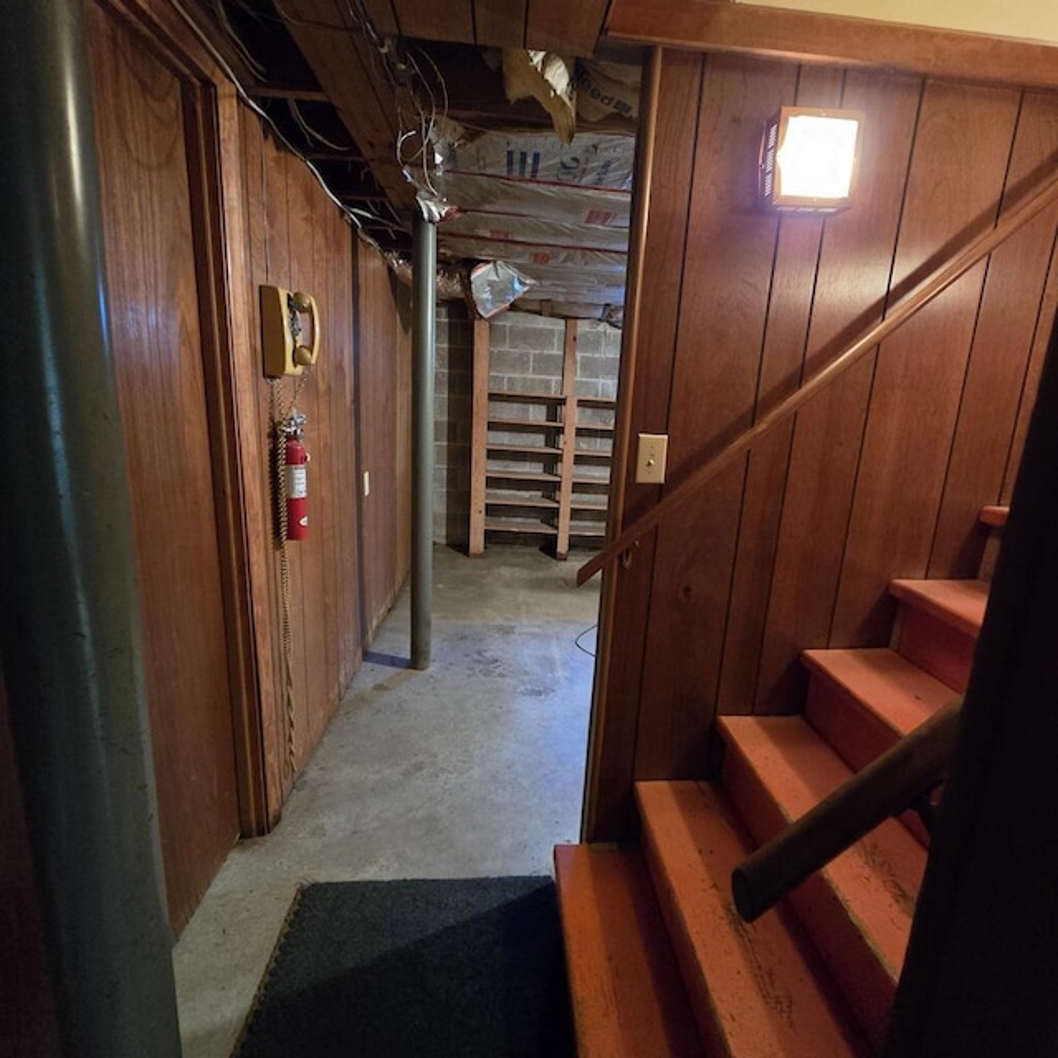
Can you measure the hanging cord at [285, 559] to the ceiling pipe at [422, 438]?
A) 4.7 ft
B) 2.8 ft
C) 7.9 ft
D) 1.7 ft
B)
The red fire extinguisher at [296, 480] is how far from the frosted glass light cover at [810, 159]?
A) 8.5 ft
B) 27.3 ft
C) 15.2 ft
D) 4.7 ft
D)
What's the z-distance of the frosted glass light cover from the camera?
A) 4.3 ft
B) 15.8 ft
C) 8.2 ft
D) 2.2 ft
A)
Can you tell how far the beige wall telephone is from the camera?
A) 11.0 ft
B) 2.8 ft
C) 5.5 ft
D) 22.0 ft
C)
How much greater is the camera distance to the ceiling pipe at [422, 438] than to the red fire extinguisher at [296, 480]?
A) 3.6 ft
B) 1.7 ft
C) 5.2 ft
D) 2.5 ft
D)
